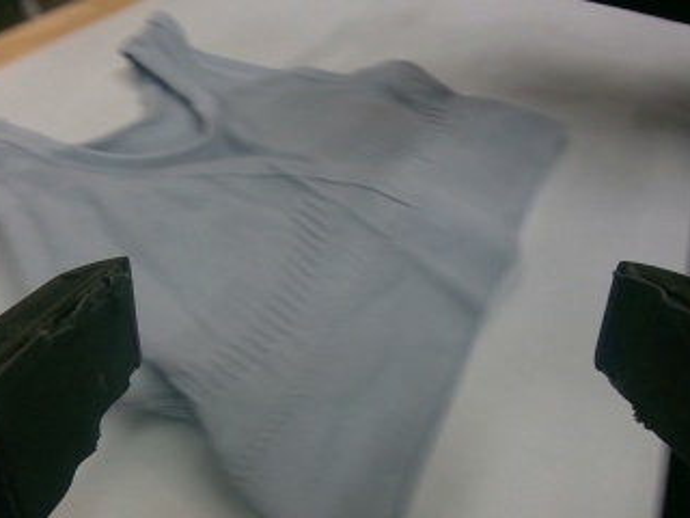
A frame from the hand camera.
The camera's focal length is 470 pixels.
So how far away from us is the spot at (581, 55) in this picture? Use a full sentence.
Answer:
In camera coordinates, the spot at (581, 55) has a depth of 41.2 centimetres.
Order the spot at (453, 409) and the spot at (402, 232) by distance to the camera: which is closest? Use a full sentence.
Answer:
In the comparison between the spot at (453, 409) and the spot at (402, 232), the closer to the camera is the spot at (453, 409).
If I'm looking through this camera, how far away is the spot at (557, 303)? Use a full sentence.
Answer:
The camera's distance to the spot at (557, 303) comes out to 24.3 centimetres.
Depth reading at the spot at (488, 102)? Use a full sentence.
Answer:
The depth of the spot at (488, 102) is 34.2 centimetres.
From the viewpoint of this shot, is the spot at (637, 203) under 10 centimetres away? Yes or no?
Answer:
No
